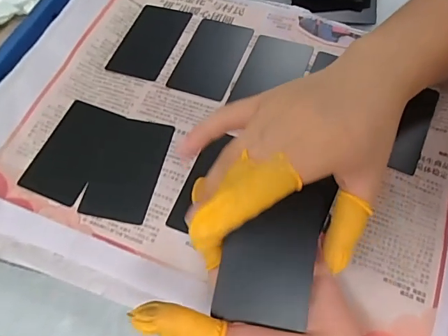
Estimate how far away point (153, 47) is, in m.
0.381
